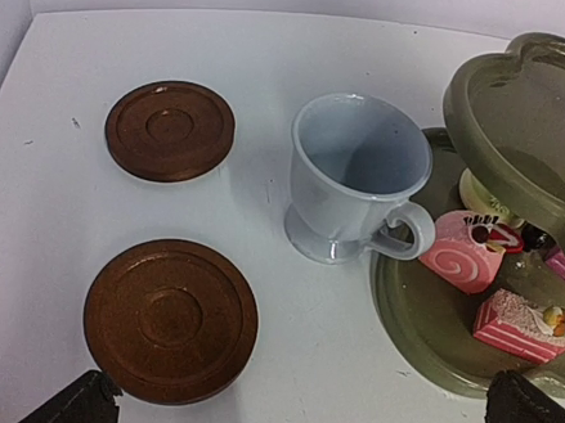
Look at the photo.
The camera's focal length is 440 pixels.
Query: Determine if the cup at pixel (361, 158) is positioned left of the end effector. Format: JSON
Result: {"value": false}
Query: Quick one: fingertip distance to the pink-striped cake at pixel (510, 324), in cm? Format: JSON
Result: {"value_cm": 22.6}
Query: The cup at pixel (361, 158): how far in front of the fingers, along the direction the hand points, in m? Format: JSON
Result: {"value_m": 0.222}
